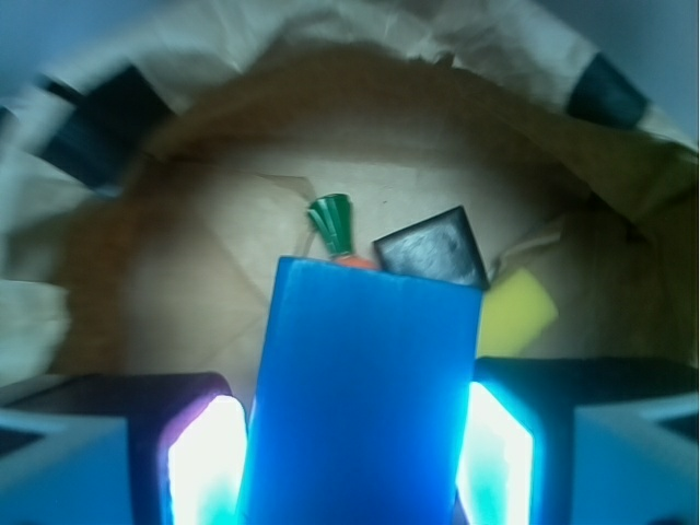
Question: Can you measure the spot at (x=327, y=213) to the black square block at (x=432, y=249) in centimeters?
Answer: roughly 5.8cm

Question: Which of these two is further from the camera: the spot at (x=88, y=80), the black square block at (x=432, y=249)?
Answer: the black square block at (x=432, y=249)

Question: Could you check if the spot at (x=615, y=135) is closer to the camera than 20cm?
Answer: yes

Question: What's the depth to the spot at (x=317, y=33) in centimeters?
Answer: roughly 9.3cm

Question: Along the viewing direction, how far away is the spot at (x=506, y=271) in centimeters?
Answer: roughly 19.0cm

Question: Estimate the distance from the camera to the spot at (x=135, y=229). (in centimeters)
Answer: roughly 20.0cm

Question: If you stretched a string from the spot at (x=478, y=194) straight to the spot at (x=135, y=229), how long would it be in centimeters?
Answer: roughly 19.2cm

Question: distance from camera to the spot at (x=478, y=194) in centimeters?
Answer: roughly 19.5cm

